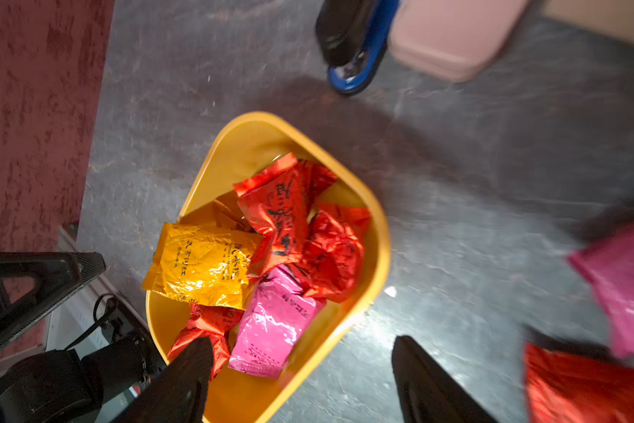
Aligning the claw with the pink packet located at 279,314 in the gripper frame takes 0.017 m to the left and 0.072 m down.
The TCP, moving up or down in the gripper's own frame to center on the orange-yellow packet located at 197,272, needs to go 0.038 m down.
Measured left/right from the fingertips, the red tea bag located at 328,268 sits 0.021 m to the right.
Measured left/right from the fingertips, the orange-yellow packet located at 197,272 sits 0.082 m to the left.
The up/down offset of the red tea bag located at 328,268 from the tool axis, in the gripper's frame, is 0.027 m down.
